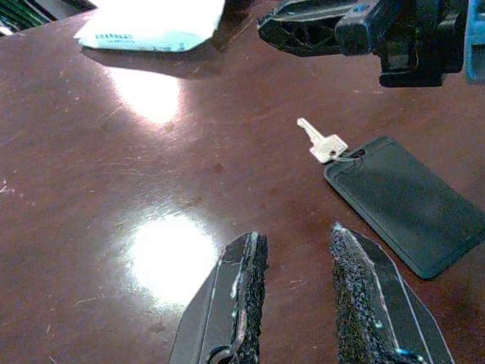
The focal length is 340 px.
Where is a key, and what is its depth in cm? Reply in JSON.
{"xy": [322, 142], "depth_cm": 27.2}
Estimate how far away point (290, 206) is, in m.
0.245
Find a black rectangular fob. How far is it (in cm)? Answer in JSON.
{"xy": [407, 204], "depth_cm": 23.1}
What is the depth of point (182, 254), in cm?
23.3
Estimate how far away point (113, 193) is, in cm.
26.9
